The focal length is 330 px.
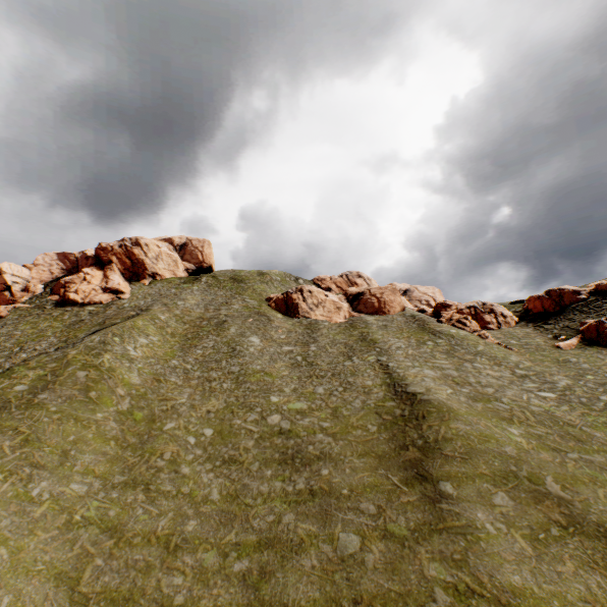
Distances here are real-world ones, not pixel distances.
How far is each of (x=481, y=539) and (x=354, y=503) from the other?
6400mm

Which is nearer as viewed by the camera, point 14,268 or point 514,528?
point 514,528

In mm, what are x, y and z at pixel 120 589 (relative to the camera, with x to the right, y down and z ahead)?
(-8614, 13442, 15198)

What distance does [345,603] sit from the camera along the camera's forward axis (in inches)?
554

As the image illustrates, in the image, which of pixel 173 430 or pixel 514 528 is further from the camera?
pixel 173 430

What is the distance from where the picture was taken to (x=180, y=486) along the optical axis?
71.3 feet

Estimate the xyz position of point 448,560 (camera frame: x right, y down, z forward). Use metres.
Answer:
(6.56, 11.69, 15.07)

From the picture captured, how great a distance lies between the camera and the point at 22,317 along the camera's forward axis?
55148 mm

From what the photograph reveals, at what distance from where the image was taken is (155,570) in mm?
16120

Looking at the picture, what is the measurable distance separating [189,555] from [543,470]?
20757 mm

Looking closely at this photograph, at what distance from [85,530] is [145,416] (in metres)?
11.4

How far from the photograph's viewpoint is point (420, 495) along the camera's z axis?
18883mm

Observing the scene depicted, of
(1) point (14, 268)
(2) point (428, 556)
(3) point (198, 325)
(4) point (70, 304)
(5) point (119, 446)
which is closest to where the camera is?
(2) point (428, 556)

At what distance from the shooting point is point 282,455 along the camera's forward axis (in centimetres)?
2422

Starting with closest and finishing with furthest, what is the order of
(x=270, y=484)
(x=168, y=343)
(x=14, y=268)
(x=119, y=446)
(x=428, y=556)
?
(x=428, y=556) < (x=270, y=484) < (x=119, y=446) < (x=168, y=343) < (x=14, y=268)

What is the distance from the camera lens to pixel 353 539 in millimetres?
16940

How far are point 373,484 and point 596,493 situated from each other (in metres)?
11.9

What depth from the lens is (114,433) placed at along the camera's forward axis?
25768 millimetres

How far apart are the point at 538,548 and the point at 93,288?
71956mm

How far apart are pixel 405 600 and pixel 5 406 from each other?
30.3 m

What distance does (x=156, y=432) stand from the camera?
88.2 ft

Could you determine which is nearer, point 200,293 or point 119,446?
point 119,446

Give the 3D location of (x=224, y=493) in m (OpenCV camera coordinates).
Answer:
(-5.16, 12.36, 21.13)
